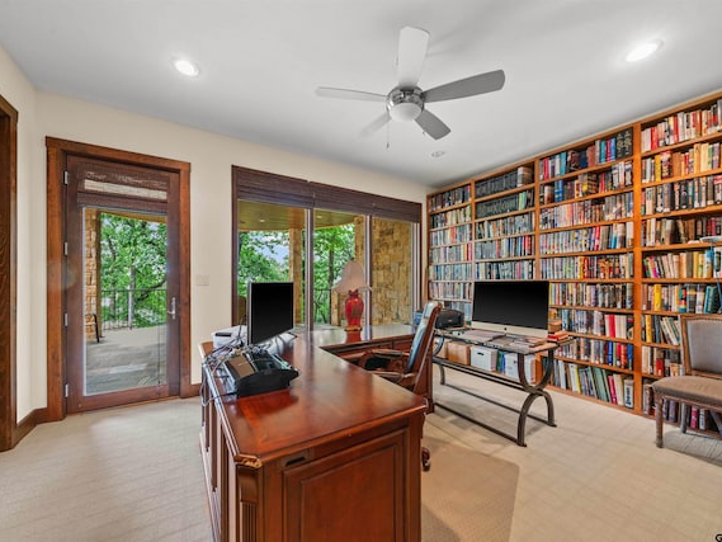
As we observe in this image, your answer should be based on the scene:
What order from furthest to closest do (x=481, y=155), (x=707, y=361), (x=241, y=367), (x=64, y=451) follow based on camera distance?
1. (x=481, y=155)
2. (x=707, y=361)
3. (x=64, y=451)
4. (x=241, y=367)

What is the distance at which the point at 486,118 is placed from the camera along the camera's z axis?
9.92 ft

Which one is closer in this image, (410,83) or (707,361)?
(410,83)

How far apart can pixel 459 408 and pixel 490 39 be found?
9.85 feet

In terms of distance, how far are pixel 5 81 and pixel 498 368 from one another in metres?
5.22

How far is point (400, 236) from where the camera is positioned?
16.8 feet

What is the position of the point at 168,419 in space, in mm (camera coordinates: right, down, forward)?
(-1700, 1303, 2594)

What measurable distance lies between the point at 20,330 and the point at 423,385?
3.25 metres

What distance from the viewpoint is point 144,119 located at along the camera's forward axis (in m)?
2.90

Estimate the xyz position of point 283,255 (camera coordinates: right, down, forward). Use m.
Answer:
(-1.02, -0.20, 3.89)

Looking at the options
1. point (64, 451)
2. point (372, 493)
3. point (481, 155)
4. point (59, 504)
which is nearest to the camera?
point (372, 493)

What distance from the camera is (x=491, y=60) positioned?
7.23 ft

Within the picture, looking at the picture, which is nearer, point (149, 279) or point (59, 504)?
point (59, 504)

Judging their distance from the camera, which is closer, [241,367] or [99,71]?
[241,367]

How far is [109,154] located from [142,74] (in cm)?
88

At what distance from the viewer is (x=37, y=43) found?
1.98 metres

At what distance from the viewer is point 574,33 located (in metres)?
1.98

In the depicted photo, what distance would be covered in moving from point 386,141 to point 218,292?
2564mm

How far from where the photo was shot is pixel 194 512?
1.60 metres

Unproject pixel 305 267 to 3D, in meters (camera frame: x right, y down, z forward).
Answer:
(-0.76, -0.05, 4.00)

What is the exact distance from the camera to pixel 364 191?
448 cm

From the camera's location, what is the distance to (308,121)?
3.03 metres

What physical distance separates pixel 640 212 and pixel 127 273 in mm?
4990
